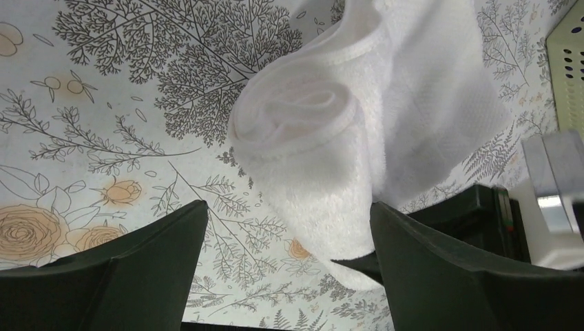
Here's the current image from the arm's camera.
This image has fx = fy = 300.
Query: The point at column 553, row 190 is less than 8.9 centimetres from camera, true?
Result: no
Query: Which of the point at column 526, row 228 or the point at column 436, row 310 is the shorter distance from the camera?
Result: the point at column 436, row 310
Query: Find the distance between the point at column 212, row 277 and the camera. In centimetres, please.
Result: 25.6 centimetres
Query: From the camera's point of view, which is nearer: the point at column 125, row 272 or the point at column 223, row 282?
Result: the point at column 125, row 272
